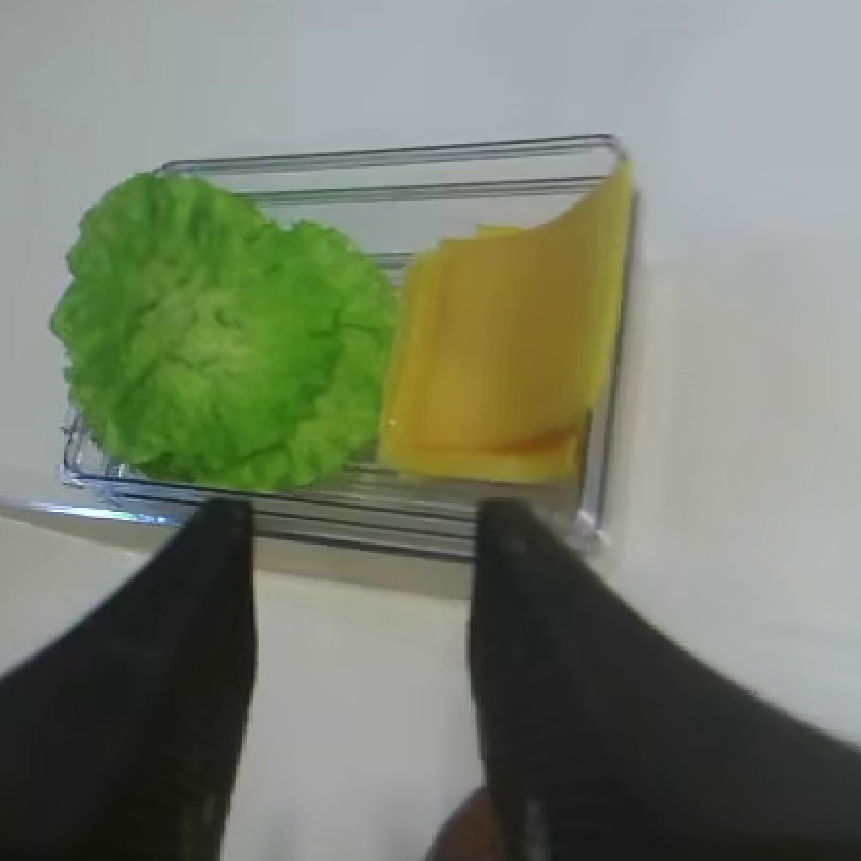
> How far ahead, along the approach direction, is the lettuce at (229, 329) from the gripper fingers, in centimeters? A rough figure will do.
That'd be 26 centimeters.
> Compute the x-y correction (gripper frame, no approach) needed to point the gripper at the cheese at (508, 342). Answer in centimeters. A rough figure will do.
You'd move 5 centimeters right and 5 centimeters down.
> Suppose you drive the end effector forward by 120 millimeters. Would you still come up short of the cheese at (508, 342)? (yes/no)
Yes
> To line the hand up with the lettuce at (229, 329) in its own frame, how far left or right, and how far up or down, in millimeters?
It's 51 millimeters left and 61 millimeters down.
